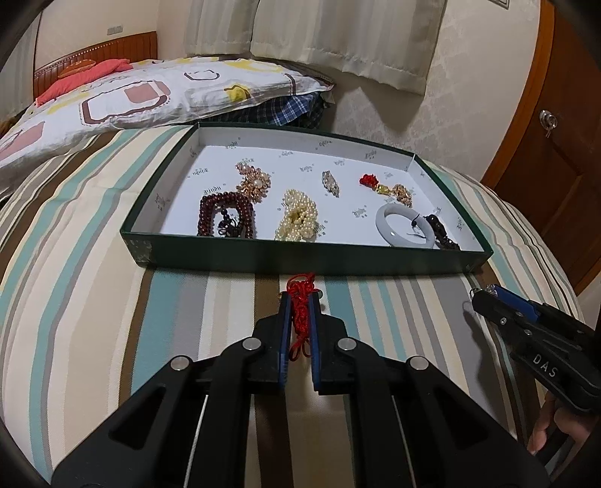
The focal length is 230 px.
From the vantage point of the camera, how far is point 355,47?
63.7 cm

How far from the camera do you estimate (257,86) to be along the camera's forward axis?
2.004 feet

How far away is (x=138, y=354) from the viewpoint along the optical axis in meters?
0.10

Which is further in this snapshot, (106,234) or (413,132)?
(413,132)

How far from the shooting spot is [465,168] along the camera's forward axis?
68.4cm

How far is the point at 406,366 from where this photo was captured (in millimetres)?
60

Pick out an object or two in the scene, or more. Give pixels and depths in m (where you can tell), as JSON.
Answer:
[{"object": "patterned pillow", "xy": [150, 94], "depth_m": 0.433}, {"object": "red knotted cord charm", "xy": [301, 306]}, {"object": "green tray", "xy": [301, 259], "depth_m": 0.150}, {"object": "wooden door", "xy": [556, 143]}]

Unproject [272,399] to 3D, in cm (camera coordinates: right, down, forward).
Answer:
(-1.5, 8.6, 10.5)

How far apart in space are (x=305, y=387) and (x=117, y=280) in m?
0.15

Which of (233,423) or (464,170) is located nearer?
(233,423)

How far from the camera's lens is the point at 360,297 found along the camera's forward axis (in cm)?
16.3

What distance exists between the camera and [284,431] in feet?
0.30

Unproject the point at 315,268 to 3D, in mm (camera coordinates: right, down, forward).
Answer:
(10, 19, 161)

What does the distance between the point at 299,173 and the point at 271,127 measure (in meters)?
0.08

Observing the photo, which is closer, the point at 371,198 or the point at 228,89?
the point at 371,198

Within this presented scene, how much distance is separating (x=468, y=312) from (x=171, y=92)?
76.5 centimetres

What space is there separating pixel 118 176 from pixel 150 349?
0.22 m

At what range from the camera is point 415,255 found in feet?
0.53
